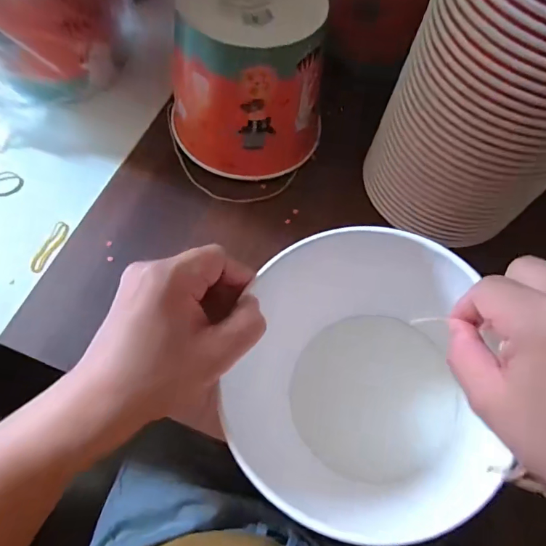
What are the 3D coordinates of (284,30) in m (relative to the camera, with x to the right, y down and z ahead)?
(0.010, -0.201, 0.369)

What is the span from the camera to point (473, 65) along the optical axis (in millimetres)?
336

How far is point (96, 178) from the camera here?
0.48m

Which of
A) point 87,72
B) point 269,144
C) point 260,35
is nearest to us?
point 260,35

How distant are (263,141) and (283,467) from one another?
0.937 ft

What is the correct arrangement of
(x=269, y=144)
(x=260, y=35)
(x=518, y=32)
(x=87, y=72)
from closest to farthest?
(x=518, y=32)
(x=260, y=35)
(x=269, y=144)
(x=87, y=72)

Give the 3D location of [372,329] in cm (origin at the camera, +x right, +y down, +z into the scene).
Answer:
(8.0, 4.7, 34.5)

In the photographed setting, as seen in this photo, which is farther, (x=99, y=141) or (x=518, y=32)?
(x=99, y=141)

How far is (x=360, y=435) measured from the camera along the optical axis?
333 mm

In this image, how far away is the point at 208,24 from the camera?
13.97 inches

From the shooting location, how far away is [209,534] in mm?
461

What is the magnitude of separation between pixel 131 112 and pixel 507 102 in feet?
1.27

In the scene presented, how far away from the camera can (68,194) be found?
462mm

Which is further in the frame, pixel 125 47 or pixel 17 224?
pixel 125 47

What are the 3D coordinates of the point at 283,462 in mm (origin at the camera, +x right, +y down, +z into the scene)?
(8, 147, 328)

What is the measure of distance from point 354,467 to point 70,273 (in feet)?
0.98

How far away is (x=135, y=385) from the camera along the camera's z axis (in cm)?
21.6

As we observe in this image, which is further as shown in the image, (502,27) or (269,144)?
(269,144)

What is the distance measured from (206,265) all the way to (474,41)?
0.866 feet

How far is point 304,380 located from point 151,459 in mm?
299

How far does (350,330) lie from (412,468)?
11.3 centimetres

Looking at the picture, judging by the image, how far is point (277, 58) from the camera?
14.28 inches

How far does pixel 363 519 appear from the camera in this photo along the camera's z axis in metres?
0.31
